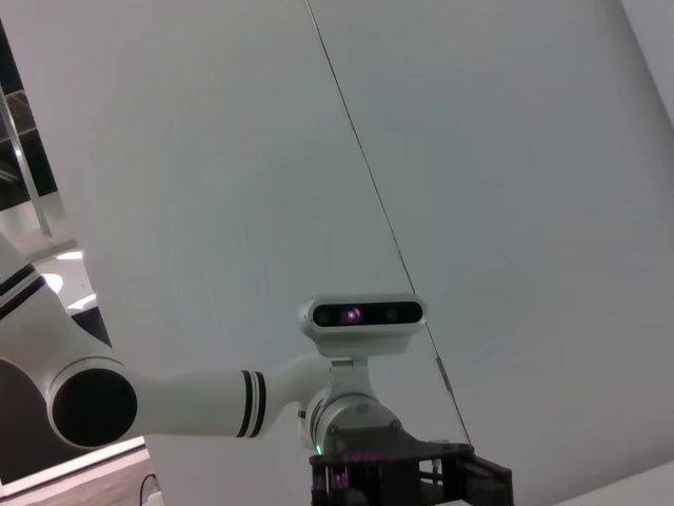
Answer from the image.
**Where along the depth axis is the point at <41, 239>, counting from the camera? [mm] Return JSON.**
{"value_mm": 5465}

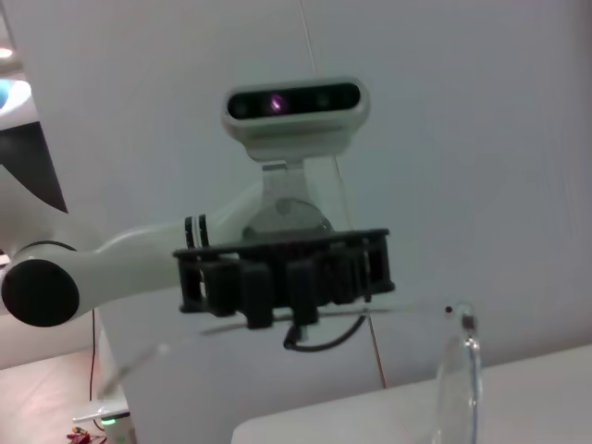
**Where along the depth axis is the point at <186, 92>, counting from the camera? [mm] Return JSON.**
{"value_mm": 779}

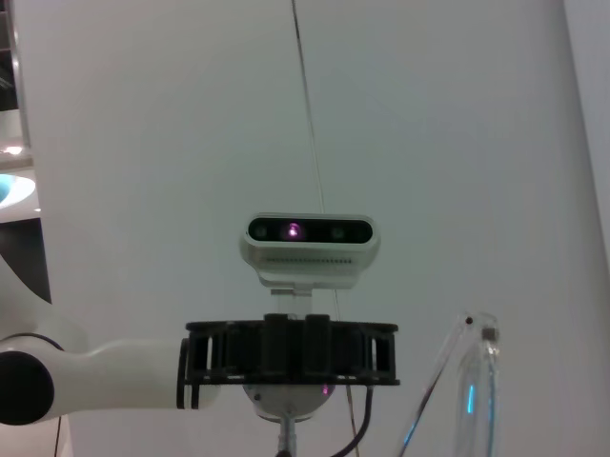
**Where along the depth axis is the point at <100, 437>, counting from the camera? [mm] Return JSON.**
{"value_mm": 798}

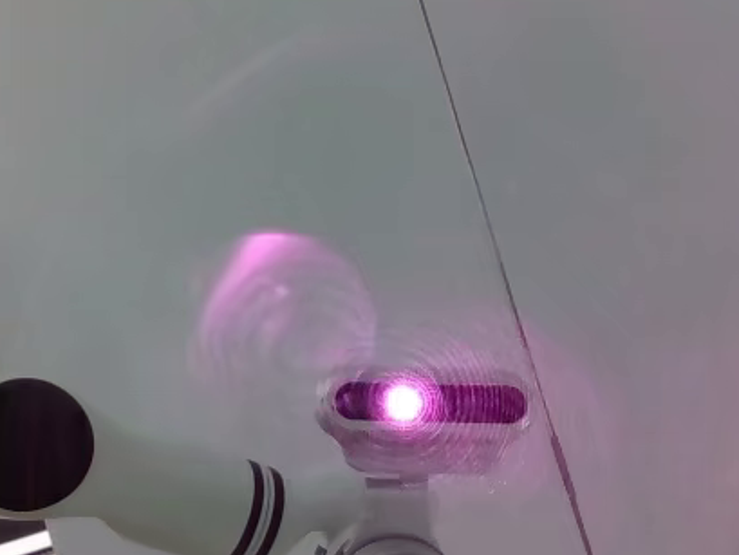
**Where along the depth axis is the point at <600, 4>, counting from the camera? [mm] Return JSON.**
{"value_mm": 823}

